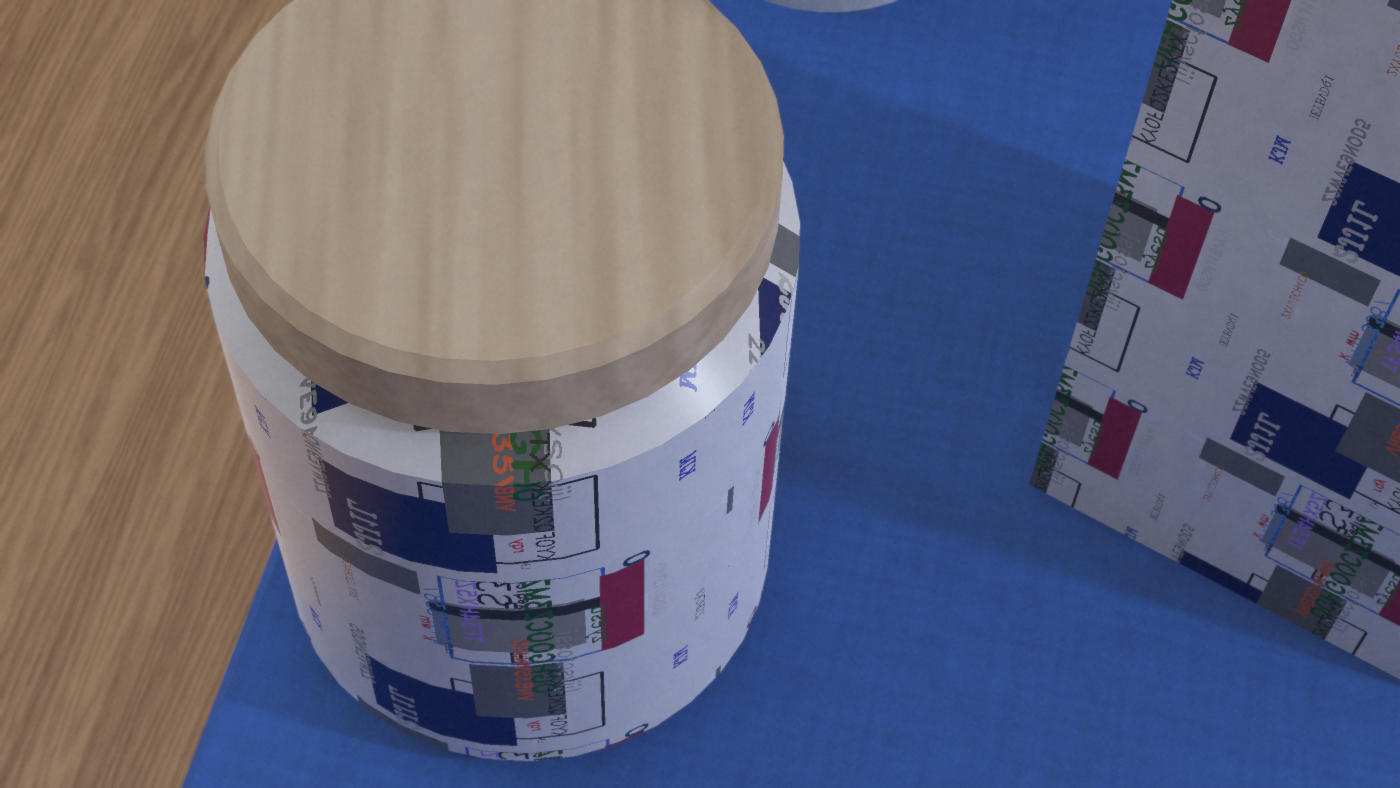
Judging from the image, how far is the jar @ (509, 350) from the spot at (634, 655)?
78 millimeters
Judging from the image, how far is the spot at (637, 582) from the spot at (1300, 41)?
112 millimeters
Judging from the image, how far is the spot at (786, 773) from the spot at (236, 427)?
924 millimeters
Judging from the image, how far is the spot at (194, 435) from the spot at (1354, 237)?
1008 millimeters
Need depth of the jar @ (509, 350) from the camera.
257 millimeters
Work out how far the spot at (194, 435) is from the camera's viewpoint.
1227 millimeters
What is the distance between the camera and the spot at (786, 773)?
348 millimeters
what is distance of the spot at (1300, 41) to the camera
269 millimeters
